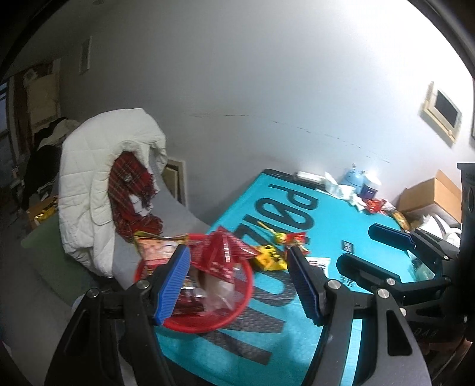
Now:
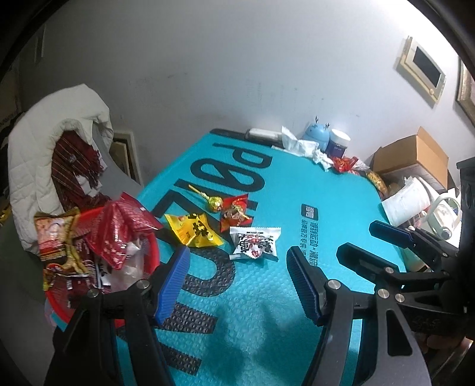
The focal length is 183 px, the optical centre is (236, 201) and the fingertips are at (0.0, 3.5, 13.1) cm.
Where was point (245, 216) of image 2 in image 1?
[304, 249]
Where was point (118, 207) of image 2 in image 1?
[227, 238]
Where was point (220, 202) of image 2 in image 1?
[285, 237]
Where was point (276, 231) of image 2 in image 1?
[327, 260]
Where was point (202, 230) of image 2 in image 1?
[276, 257]
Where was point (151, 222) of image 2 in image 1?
[253, 250]
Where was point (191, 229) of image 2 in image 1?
[268, 256]
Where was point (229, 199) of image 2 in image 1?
[290, 235]
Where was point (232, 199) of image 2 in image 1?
[293, 235]
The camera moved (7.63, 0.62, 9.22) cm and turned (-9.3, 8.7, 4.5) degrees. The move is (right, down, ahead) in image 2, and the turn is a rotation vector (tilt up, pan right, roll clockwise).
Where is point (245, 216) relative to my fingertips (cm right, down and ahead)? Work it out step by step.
In image 1: (304, 249)
Lens distortion: too large to triangulate
Depth by eye: about 28.5 cm
Right of the camera: about 1.3 cm
Down from the camera: about 2.5 cm
Offset = (right, down, depth) - fingertips = (1.3, 2.5, 28.5) - (0.0, 3.5, 13.1) = (1.3, -1.0, 15.4) cm
If I closed now, would that point be between the fingertips? no
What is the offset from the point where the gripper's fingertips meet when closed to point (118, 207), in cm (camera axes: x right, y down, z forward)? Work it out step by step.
In image 1: (227, 238)
Lens distortion: too large to triangulate
Depth by eye: about 16.3 cm
Right of the camera: about -12.4 cm
Down from the camera: about 0.7 cm
Offset = (right, down, depth) - fingertips = (-12.4, 0.7, 16.3) - (0.0, 3.5, 13.1) = (-12.4, -2.8, 3.2) cm
If I closed now, would that point be between the fingertips? no
